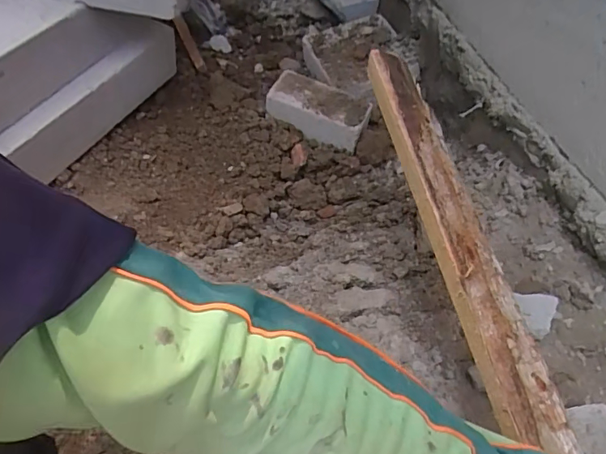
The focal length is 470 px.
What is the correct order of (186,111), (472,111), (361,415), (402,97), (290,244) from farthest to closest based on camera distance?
(186,111)
(472,111)
(290,244)
(402,97)
(361,415)

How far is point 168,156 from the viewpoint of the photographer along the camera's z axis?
84.6 centimetres

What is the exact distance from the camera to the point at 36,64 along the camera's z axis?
2.207 ft

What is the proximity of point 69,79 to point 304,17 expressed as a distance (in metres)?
0.722

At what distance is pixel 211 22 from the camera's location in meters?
1.184

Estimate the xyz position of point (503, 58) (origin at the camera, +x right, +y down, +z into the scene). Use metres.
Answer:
(0.338, -0.283, 0.792)

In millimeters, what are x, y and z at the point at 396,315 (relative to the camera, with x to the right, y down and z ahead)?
(119, 112, 596)

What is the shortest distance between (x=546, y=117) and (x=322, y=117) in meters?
0.387

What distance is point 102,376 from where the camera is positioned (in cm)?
20.0

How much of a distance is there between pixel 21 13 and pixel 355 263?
0.596m

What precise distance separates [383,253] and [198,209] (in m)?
0.319

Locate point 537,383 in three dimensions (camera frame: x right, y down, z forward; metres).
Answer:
(0.198, 0.133, 0.398)

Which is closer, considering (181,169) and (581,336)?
(581,336)

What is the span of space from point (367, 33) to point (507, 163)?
1.534ft

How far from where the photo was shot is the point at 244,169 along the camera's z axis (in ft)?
2.934

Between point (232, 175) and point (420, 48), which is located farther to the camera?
point (420, 48)

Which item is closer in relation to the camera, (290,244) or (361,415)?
(361,415)

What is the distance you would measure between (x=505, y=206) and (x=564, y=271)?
0.441 ft

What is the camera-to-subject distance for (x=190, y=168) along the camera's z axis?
860 millimetres

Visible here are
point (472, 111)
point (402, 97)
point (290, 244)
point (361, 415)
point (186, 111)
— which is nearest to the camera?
point (361, 415)

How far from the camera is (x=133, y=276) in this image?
22.0 cm

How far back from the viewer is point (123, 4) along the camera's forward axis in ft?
2.270

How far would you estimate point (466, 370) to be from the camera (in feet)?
1.868
